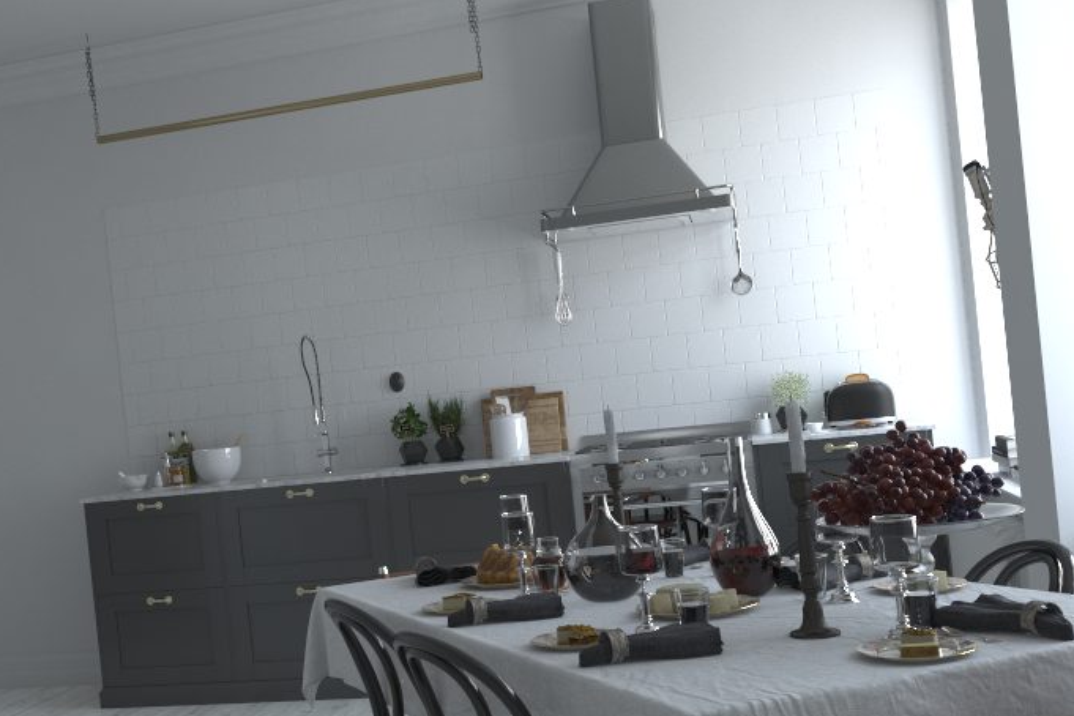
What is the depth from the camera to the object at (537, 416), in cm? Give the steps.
Edges: (483, 420), (565, 420)
Physical size across the line of sight: about 40.4 cm
Apparent size = 565 - 483 = 82 px
Focal length: about 1400 px
Depth = focal length * physical size / apparent size = 1400 * 40.4 / 82 = 689.8 cm
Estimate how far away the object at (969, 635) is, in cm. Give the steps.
Edges: (938, 629), (999, 641)
Physical size across the line of sight: about 10.5 cm
Apparent size = sqrt((999 - 938)^2 + (641 - 629)^2) = 62 px
Depth = focal length * physical size / apparent size = 1400 * 10.5 / 62 = 237.1 cm
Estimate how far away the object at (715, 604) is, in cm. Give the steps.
Edges: (651, 605), (757, 605)
Physical size across the line of sight: about 22.2 cm
Apparent size = 757 - 651 = 106 px
Depth = focal length * physical size / apparent size = 1400 * 22.2 / 106 = 293.2 cm
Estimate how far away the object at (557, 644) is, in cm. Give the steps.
Edges: (531, 639), (595, 644)
Physical size across the line of sight: about 12.5 cm
Apparent size = sqrt((595 - 531)^2 + (644 - 639)^2) = 64 px
Depth = focal length * physical size / apparent size = 1400 * 12.5 / 64 = 273.4 cm
